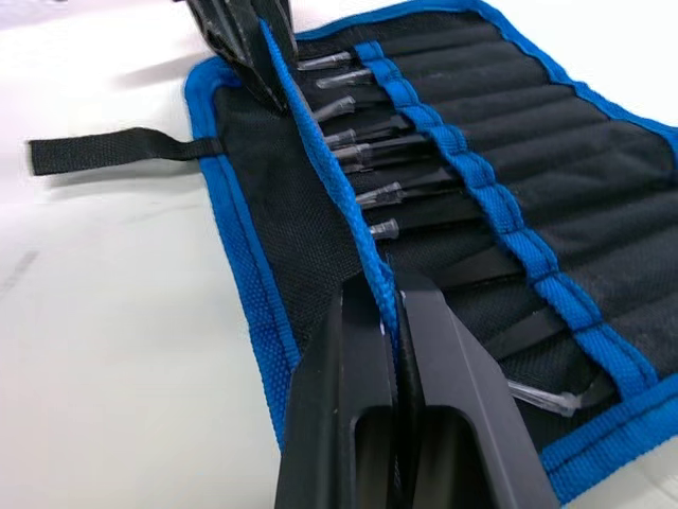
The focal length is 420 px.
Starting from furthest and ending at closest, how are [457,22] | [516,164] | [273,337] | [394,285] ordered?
[457,22] > [516,164] > [273,337] > [394,285]

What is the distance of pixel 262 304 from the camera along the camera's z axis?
0.122m

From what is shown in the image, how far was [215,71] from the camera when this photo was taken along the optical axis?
0.187 metres

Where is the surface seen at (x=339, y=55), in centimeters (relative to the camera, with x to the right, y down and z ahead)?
(0.1, -9.3, 19.6)

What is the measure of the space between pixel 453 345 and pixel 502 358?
0.054 meters

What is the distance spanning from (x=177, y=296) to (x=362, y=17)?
17.5 centimetres

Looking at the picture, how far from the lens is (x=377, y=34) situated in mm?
210

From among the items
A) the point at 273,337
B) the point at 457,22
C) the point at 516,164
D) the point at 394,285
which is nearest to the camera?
the point at 394,285

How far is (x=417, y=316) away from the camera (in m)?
0.070

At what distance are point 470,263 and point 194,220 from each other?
9.3 cm

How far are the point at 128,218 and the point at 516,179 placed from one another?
139mm

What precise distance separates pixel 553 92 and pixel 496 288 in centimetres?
11.7

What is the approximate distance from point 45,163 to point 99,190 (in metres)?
0.024

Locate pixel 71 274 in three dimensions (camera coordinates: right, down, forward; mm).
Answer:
(-85, 7, 133)

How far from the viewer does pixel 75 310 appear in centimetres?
12.5

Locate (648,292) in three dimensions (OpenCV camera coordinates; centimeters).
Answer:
(9.3, 1.2, 12.4)

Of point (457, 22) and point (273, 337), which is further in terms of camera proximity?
point (457, 22)

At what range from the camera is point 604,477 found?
9.5 cm

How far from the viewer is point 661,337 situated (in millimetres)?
114

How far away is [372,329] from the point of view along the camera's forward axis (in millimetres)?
69

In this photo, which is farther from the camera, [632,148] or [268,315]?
[632,148]

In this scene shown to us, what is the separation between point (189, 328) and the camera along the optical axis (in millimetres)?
119

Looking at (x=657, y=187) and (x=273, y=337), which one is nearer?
(x=273, y=337)
